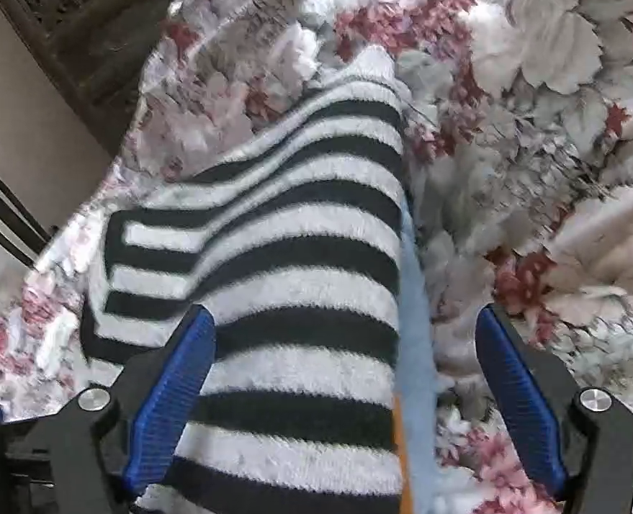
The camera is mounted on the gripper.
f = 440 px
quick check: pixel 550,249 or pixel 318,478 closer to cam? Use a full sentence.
Of pixel 550,249 and pixel 318,478, the lower depth value goes to pixel 318,478.
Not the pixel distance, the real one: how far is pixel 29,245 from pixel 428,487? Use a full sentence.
Pixel 428,487 lies at a distance from pixel 29,245 of about 866 millimeters.
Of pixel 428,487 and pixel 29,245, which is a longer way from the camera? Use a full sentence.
Comparing pixel 29,245 and pixel 428,487, the more distant object is pixel 29,245.
